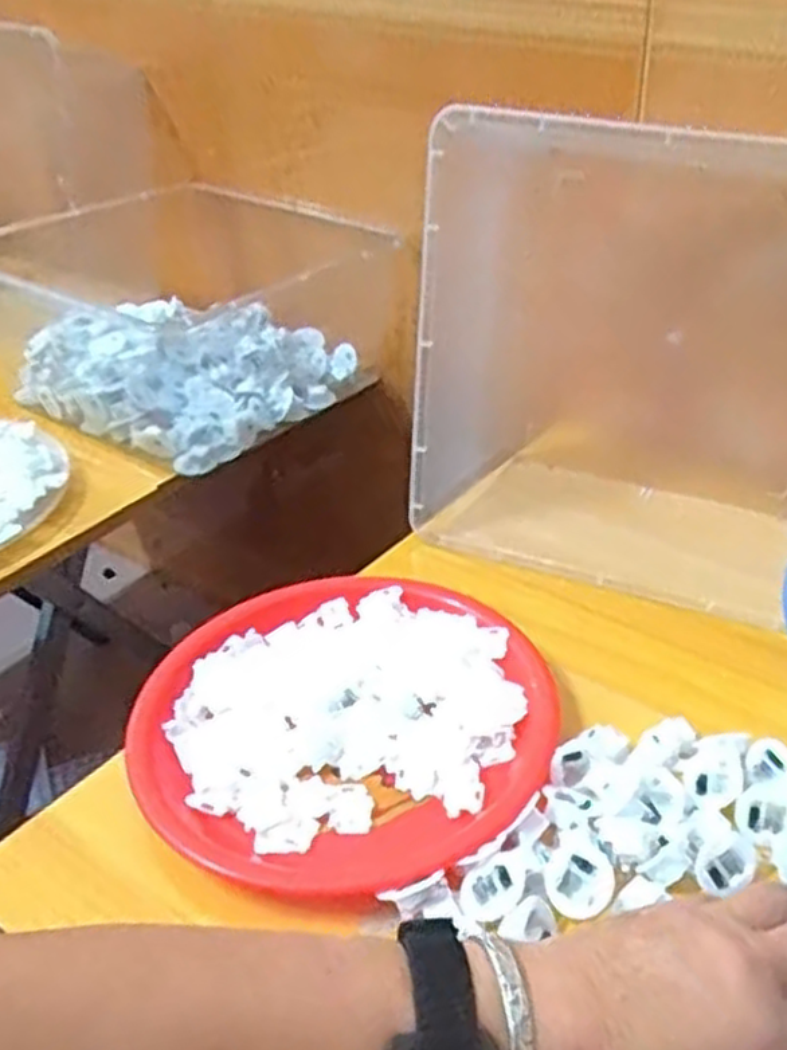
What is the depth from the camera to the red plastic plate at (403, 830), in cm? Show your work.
Edge pixels: (125, 737), (561, 737)
Real size across the view: about 24.8 cm
Size in pixels = 561 - 125 = 436 px
Focal length: about 910 px
Distance = focal length * real size / size in pixels = 910 * 24.8 / 436 = 51.8 cm
